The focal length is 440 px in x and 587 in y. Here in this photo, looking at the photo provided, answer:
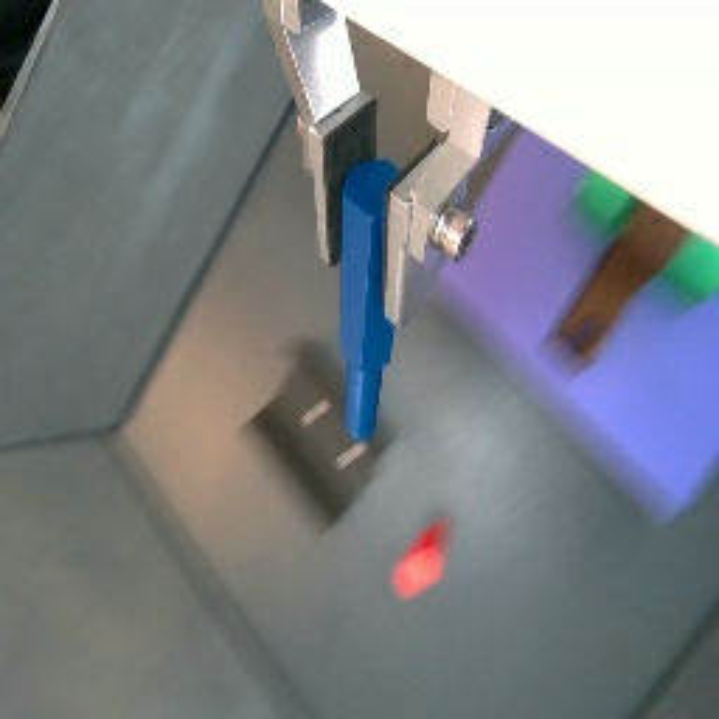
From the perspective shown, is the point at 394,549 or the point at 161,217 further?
the point at 161,217

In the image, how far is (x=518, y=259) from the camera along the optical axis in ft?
1.20

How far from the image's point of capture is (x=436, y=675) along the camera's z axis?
0.42 metres

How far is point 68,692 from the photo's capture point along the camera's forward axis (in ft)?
1.37

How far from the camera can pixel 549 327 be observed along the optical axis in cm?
35.5

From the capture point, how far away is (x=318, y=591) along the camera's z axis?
46.1 cm

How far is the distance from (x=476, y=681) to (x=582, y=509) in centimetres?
15.7

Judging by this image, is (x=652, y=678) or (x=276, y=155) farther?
(x=276, y=155)

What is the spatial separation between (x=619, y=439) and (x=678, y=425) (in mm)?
40

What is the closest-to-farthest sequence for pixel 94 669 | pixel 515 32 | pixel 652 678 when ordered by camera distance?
pixel 515 32 < pixel 652 678 < pixel 94 669

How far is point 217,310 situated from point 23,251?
20.0cm

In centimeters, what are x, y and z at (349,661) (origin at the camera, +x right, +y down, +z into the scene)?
(-0.2, 23.4, 44.8)

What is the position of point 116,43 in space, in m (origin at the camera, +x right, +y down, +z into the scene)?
(-0.230, -0.232, 0.425)

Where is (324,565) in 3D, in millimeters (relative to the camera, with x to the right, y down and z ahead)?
(-29, 163, 460)

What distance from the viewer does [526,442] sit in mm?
407

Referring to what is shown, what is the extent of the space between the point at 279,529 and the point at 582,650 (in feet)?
1.00

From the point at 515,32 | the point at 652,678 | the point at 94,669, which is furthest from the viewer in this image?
the point at 94,669

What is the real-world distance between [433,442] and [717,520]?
23.7 centimetres

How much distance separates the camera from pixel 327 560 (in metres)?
0.46

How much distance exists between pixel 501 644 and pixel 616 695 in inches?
3.81

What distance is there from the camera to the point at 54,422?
1.685 feet

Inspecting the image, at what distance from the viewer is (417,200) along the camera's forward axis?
10.8 centimetres
